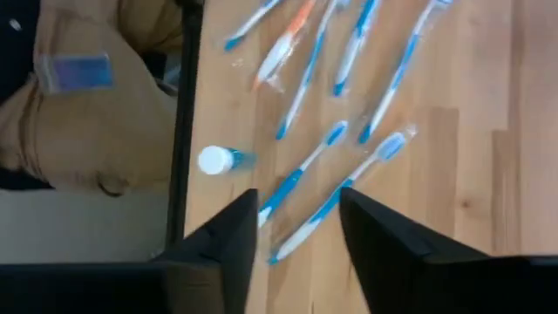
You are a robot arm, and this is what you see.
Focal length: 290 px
> What planar nudge makes the fingers point straight at the blue toothbrush at pixel x=323, y=27 in inches?
1.4 inches right / 3.0 inches up.
> In this image, is the blue-and-white toothbrush at pixel x=394, y=143 less than 10 inches from the tips of the fingers? True or false?
True.
> how far till the fingertips are even with the blue toothbrush at pixel x=323, y=27
I need it in inches.
Roughly 8.9 inches.
> Is the white cap at pixel x=215, y=156 on the left or right of the gripper as seen in the photo?
Left.
> Distance from the jaw tips to the white cap at pixel x=215, y=156 along the approach axis in inches?
Roughly 4.3 inches.
